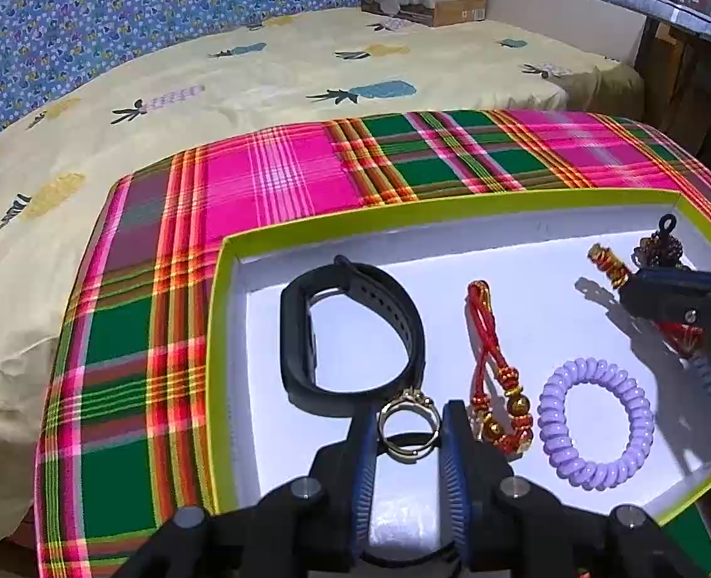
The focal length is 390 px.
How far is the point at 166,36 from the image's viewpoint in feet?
3.007

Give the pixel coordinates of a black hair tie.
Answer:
[406, 558]

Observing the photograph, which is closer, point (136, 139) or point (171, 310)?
point (171, 310)

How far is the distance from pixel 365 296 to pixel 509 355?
0.065m

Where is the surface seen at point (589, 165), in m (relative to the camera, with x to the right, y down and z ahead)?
(0.187, -0.105, 0.262)

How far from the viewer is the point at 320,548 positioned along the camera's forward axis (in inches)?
2.47

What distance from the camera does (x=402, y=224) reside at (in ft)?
0.568

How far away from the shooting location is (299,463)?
0.406 ft

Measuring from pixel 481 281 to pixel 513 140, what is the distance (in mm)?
185

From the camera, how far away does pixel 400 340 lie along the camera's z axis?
0.511 ft

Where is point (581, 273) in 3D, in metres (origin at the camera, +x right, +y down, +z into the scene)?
(0.118, -0.010, 0.178)

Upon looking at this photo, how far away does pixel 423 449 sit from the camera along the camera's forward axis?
0.121 m

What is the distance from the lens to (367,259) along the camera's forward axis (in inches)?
7.07

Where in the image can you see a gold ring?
(407, 427)

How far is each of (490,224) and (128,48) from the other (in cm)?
125.1

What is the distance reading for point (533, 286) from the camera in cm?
17.3

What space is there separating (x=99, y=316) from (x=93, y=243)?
2.98 inches

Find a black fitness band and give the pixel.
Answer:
(350, 340)

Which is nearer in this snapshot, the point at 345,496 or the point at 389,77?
the point at 345,496

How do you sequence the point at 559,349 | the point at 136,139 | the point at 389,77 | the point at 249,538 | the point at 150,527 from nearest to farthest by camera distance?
the point at 249,538
the point at 150,527
the point at 559,349
the point at 136,139
the point at 389,77

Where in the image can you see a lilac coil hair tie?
[598, 422]

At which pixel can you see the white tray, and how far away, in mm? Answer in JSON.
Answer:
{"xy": [262, 334], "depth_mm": 161}
